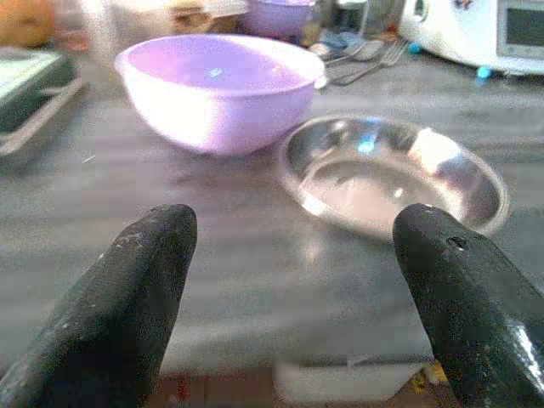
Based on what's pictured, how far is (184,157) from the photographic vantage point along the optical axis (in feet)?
0.84

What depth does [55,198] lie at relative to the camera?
211mm

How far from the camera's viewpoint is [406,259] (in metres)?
0.09

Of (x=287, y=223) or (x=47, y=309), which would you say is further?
(x=287, y=223)

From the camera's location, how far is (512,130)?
35.8 centimetres

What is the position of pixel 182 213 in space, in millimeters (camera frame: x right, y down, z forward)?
(-25, 2, 93)

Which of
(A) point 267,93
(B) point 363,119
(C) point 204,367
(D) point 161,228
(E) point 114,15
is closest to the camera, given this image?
(D) point 161,228

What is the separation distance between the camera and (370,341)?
0.16 m

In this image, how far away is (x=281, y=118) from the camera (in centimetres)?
23.1

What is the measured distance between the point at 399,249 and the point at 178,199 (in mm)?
156

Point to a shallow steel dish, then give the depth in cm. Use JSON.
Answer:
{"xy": [392, 179], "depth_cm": 24.9}

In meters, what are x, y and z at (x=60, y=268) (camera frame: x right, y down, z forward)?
(-0.108, 0.030, 0.171)

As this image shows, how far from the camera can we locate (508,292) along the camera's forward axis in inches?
2.38

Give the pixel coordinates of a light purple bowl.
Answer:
(216, 86)

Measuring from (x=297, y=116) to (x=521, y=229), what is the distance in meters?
0.17

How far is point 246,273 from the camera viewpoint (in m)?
0.18

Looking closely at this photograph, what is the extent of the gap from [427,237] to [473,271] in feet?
0.06

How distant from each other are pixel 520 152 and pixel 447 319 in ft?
1.05

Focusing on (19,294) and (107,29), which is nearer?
(19,294)
